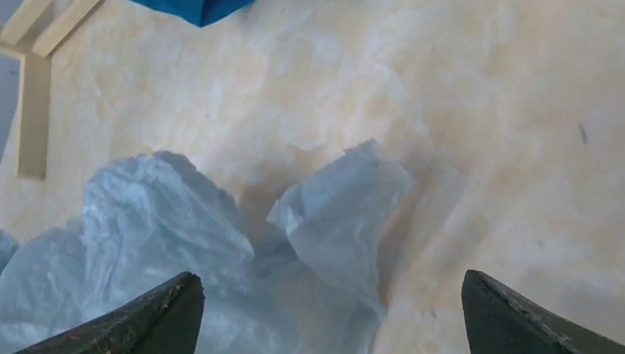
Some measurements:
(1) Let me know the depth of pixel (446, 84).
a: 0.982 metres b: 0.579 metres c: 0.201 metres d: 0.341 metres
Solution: c
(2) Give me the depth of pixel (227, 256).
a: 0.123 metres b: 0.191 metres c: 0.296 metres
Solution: b
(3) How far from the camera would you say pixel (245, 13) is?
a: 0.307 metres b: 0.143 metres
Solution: a
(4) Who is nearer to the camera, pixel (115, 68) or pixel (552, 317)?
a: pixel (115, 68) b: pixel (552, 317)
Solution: b
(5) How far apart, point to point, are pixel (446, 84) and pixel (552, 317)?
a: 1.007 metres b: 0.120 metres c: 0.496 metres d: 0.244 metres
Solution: b
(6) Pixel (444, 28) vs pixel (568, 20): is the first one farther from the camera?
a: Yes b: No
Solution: a
